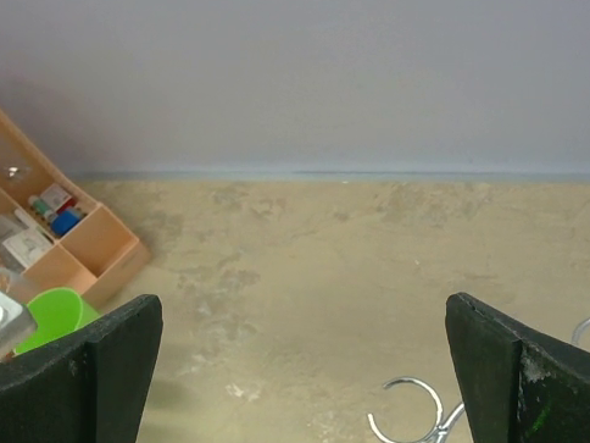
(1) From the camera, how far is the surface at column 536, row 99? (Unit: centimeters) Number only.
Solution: 60.4
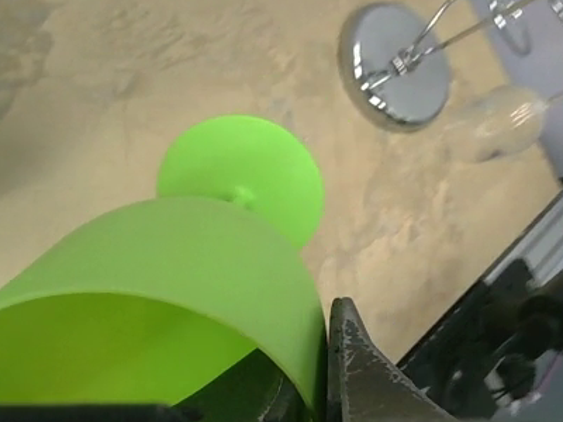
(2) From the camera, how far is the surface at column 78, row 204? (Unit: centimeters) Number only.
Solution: 44.0
